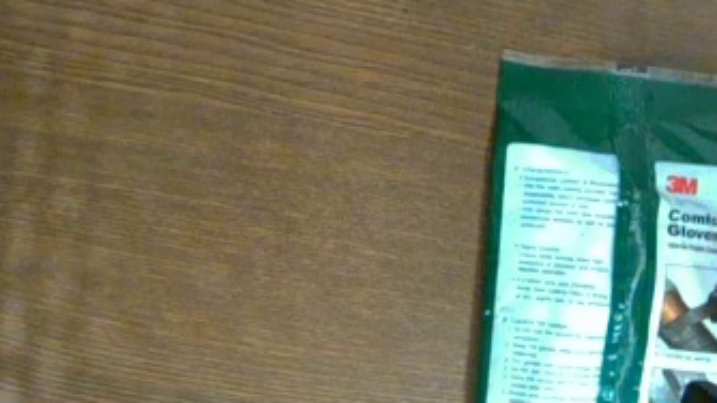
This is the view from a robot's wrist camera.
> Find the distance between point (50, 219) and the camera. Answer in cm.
Its depth is about 30.6 cm.
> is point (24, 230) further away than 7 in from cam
Yes.
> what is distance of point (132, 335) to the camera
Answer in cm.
31.0 cm or so.
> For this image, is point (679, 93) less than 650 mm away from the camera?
Yes.
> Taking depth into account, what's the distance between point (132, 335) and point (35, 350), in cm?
Straight line: 4.2 cm.
